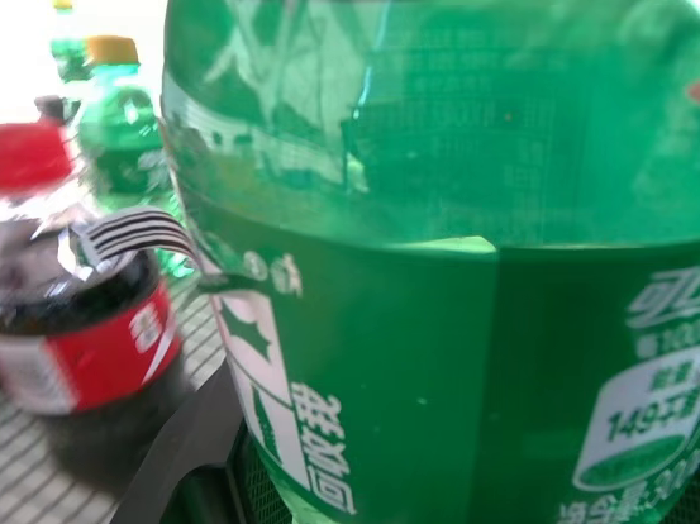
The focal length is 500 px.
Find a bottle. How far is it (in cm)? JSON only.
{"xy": [87, 337], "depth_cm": 17.3}
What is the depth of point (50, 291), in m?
0.166
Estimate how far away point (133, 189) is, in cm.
31.3
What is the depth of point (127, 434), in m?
0.198
